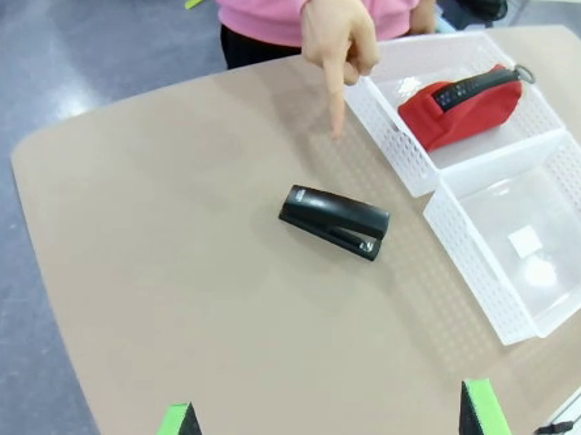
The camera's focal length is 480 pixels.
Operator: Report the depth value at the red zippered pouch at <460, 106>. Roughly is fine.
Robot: Close to 21 inches.
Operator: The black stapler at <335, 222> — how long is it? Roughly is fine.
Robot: I'd put the black stapler at <335, 222> at 4 inches.
